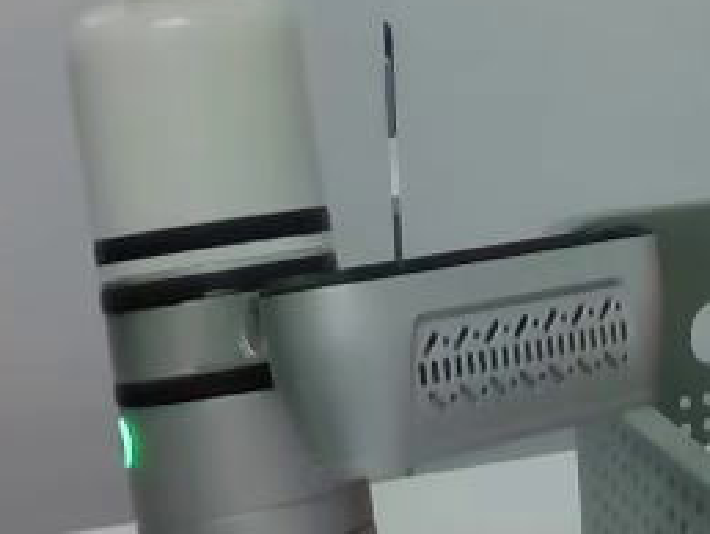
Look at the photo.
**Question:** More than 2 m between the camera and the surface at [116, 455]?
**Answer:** no

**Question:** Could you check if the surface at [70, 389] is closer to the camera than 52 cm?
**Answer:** no

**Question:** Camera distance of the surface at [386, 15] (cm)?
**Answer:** 92.3 cm

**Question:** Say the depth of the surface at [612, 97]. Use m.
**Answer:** 0.947 m

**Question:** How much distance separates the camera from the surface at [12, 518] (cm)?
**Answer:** 96.3 cm

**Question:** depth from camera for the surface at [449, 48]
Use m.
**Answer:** 0.932 m

